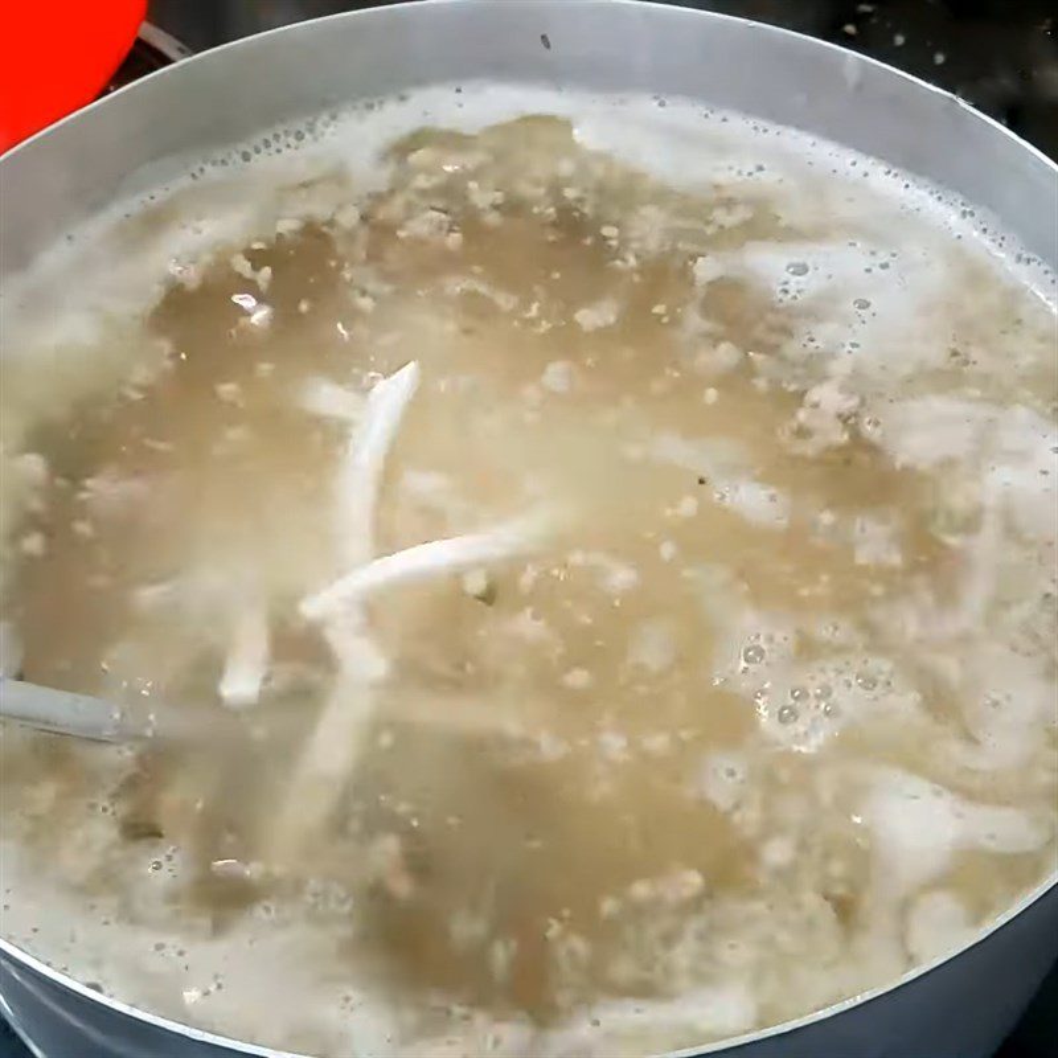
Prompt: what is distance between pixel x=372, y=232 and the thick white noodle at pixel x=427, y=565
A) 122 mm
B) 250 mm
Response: A

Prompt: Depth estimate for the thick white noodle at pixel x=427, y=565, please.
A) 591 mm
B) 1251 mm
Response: A

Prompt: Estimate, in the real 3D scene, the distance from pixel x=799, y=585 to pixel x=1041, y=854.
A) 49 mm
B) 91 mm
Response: B

